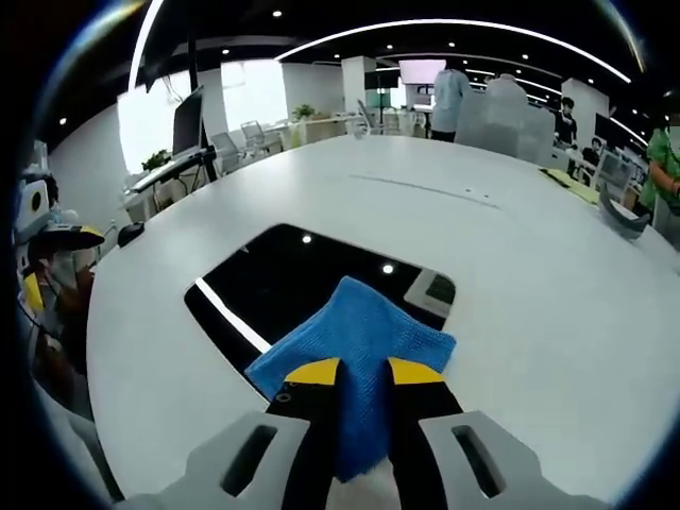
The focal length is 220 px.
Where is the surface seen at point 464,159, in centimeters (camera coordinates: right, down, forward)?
(32.1, -28.6, 54.1)

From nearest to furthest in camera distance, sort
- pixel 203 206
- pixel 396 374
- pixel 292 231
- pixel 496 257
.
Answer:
pixel 396 374 < pixel 496 257 < pixel 292 231 < pixel 203 206

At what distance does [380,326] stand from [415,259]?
10.7cm

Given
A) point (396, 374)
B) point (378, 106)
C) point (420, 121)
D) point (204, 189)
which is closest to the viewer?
point (396, 374)

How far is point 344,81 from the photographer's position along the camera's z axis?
16.046ft

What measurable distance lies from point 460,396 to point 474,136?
1042 mm

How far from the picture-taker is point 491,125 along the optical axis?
2.345ft

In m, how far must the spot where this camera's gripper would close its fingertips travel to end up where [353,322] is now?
0.02

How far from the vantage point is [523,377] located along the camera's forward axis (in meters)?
0.11

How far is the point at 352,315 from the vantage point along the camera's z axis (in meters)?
0.14

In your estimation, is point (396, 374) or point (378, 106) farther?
point (378, 106)

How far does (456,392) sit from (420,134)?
203.70 inches

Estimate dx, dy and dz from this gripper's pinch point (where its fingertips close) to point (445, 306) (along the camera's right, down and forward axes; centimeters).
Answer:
(6.1, -1.9, 3.4)

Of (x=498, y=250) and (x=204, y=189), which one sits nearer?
(x=498, y=250)

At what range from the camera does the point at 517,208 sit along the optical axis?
0.29 m

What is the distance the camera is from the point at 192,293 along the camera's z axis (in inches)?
7.55

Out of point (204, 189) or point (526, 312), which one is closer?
point (526, 312)

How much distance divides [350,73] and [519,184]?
659.6cm

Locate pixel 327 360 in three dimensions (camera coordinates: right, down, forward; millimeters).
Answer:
(-13, 52, 107)

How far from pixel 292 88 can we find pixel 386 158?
5684 millimetres

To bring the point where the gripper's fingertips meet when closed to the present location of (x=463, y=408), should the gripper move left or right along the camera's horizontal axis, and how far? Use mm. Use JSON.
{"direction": "right", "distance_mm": 56}

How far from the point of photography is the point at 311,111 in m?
3.55

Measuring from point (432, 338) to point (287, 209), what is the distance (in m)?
0.29

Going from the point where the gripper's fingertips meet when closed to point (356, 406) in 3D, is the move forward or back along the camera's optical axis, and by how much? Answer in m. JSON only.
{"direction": "back", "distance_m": 0.033}

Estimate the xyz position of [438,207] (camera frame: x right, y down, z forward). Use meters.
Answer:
(0.124, -0.075, 0.303)

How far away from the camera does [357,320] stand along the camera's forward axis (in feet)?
0.43

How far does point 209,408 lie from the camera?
106 mm
